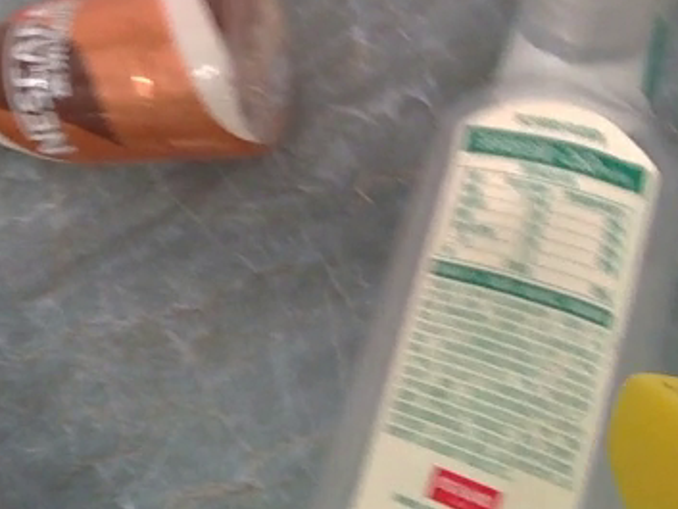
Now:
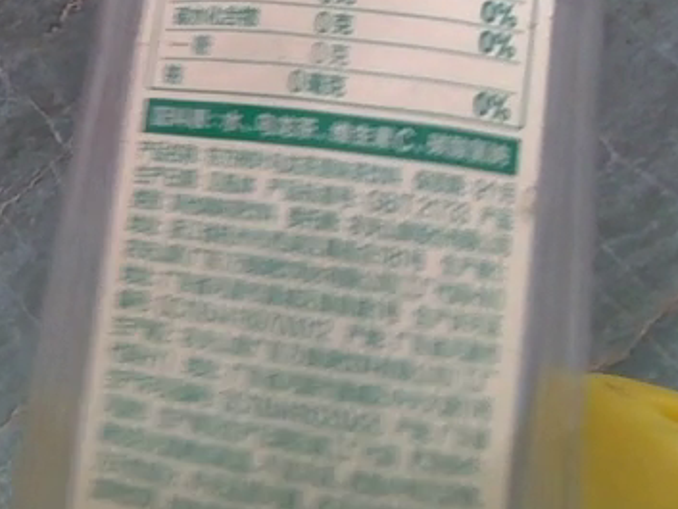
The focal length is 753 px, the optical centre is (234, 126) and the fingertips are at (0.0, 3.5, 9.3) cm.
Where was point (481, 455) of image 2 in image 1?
[574, 451]
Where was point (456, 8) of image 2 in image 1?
[590, 246]
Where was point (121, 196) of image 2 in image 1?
[415, 300]
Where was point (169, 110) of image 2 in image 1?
[443, 265]
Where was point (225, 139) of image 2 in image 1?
[469, 283]
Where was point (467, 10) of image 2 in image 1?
[595, 248]
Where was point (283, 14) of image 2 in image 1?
[505, 233]
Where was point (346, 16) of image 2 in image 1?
[535, 239]
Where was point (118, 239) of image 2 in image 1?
[412, 319]
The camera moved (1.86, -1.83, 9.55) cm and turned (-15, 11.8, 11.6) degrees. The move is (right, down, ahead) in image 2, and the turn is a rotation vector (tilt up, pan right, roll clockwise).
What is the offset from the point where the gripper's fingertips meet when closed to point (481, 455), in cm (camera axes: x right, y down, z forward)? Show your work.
In image 1: (574, 451)
Lens distortion: small
With the camera's turn undone = (574, 451) rotated by (15, -11.8, -11.6) degrees = (418, 174)
Disparity in y = 174 - 455 = -281 px
Pixels from centre = 174 - 126 = 48 px
Depth = (focal length × move down - pixels from centre × move ahead) / disparity = (753 × (-1.83) - 48 × 9.55) / (-281) = (-1377.99 - 458.4) / (-281) = -1836.39 / (-281) = 6.5 cm
Right of the camera = (x - centre x) × depth / focal length = (481 - 234) × 6.5 / 753 = 2.1 cm
Down from the camera = (y - centre y) × depth / focal length = (455 - 126) × 6.5 / 753 = 2.8 cm
From the fingertips = (right, down, depth) - fingertips = (2.1, 2.8, 6.5) - (0.0, 3.5, 9.3) = (2.1, -0.7, -2.8) cm
Between the fingers? maybe
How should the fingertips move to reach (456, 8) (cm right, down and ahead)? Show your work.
In image 1: (590, 246)
Lens distortion: too large to triangulate
Depth by eye ≈ 7.4 cm
Right of the camera = (x - centre x) × depth / focal length = (456 - 234) × 7.4 / 753 = 2.2 cm
Down from the camera = (y - centre y) × depth / focal length = (8 - 126) × 7.4 / 753 = -1.2 cm
From the fingertips = (right, down, depth) - fingertips = (2.2, -1.2, 7.4) - (0.0, 3.5, 9.3) = (2.2, -4.7, -1.9) cm
Between the fingers? no
